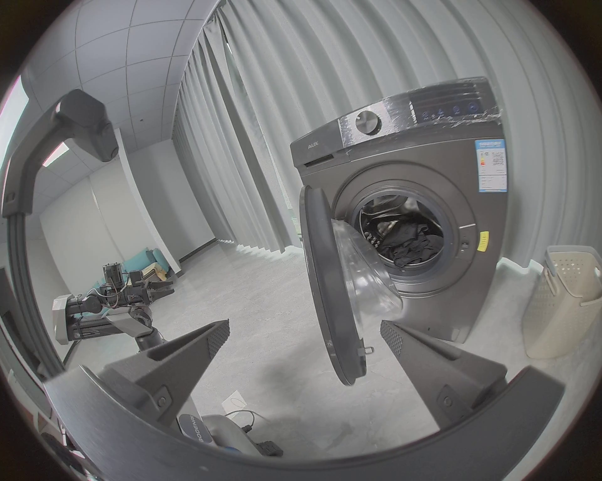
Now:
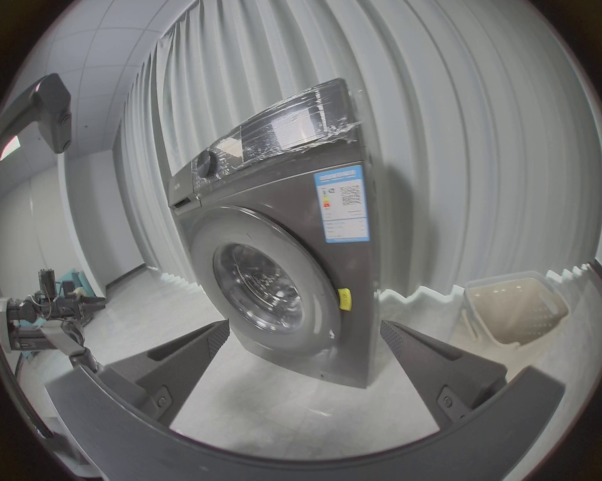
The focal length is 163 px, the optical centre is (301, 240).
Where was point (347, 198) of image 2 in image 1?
[496, 160]
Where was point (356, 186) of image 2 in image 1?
[502, 152]
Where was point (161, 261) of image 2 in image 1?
[236, 234]
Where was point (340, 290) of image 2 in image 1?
[482, 233]
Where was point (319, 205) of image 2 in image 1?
[477, 163]
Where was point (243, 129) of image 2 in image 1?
[412, 96]
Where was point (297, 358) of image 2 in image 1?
[409, 311]
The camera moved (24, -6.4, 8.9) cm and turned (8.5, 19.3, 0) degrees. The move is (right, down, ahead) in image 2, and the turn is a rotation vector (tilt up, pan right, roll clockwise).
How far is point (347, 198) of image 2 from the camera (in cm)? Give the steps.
Same point in image 1: (496, 160)
Lens distortion: too large to triangulate
Depth by eye ≈ 22.4 cm
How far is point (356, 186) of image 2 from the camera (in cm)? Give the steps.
Same point in image 1: (502, 152)
Lens distortion: too large to triangulate
Depth by eye ≈ 21.2 cm
